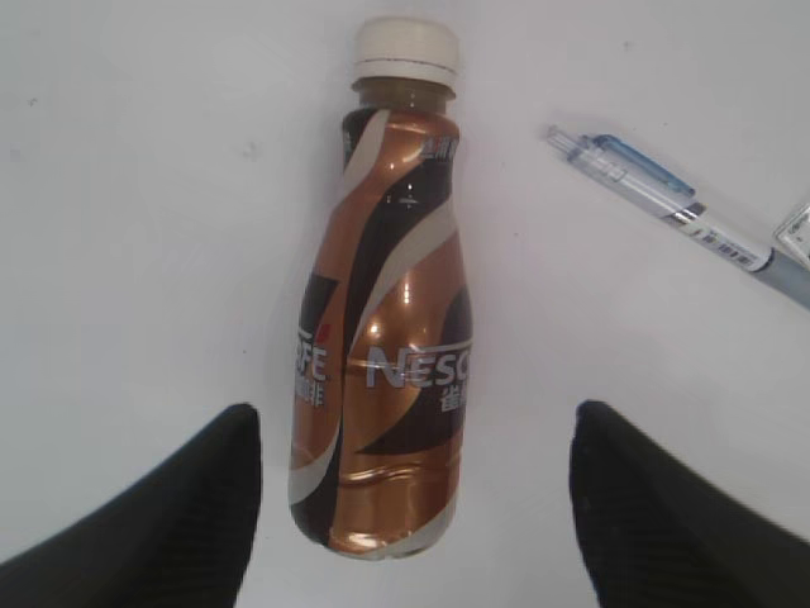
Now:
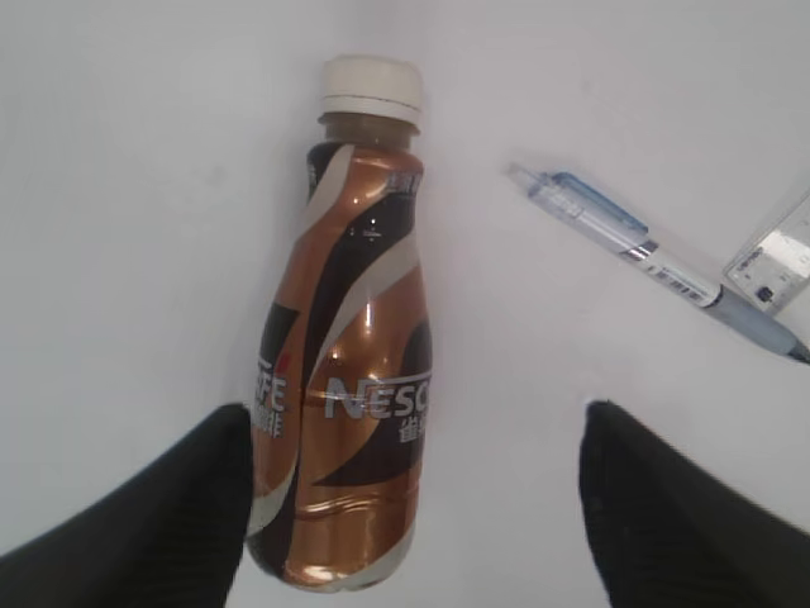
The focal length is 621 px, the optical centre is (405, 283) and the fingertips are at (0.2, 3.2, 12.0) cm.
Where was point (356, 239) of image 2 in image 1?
[393, 206]
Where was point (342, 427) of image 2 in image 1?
[383, 396]
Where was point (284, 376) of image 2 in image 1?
[324, 346]
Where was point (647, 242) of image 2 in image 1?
[693, 205]
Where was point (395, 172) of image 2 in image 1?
[431, 137]
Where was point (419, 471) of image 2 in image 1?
[460, 442]
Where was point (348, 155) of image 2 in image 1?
[384, 120]
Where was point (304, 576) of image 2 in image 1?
[349, 544]
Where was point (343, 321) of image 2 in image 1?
[382, 289]
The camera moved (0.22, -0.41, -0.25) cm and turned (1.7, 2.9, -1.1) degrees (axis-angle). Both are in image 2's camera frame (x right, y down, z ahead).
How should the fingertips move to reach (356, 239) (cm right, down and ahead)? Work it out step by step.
In image 1: (393, 206)
Lens distortion: small
With the camera's turn undone = (393, 206) rotated by (-1.7, -2.9, 1.1) degrees = (363, 224)
Shift in y = 224 - 239 = -15 px
Pixels from centre = 224 - 283 = -59 px
Depth = (focal length · move down - pixels from centre · move ahead) / shift = (621 · (-0.41) - (-59) · (-0.25)) / (-15) = (-254.61 - 14.75) / (-15) = -269.36 / (-15) = 18.0 cm
Right of the camera = (x - centre x) · depth / focal length = (356 - 405) · 18.0 / 621 = -1.4 cm
Down from the camera = (y - centre y) · depth / focal length = (239 - 283) · 18.0 / 621 = -1.3 cm
From the fingertips = (right, down, depth) - fingertips = (-1.4, -1.3, 18.0) - (0.2, 3.2, 12.0) = (-1.6, -4.5, 6.0) cm
Would the fingertips close on that exact spot? no
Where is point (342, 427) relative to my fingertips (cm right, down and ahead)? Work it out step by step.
In image 1: (383, 396)
Lens distortion: small
With the camera's turn undone = (383, 396) rotated by (-1.7, -2.9, 1.1) degrees = (349, 415)
Shift in y = 415 - 427 = -12 px
Pixels from centre = 415 - 283 = 132 px
Depth = (focal length · move down - pixels from centre · move ahead) / shift = (621 · (-0.41) - 132 · (-0.25)) / (-12) = (-254.61 - (-33)) / (-12) = -221.61 / (-12) = 18.5 cm
Right of the camera = (x - centre x) · depth / focal length = (342 - 405) · 18.5 / 621 = -1.9 cm
Down from the camera = (y - centre y) · depth / focal length = (427 - 283) · 18.5 / 621 = 4.3 cm
From the fingertips = (right, down, depth) - fingertips = (-1.9, 4.3, 18.5) - (0.2, 3.2, 12.0) = (-2.1, 1.1, 6.5) cm
Would the fingertips close on that exact spot? no
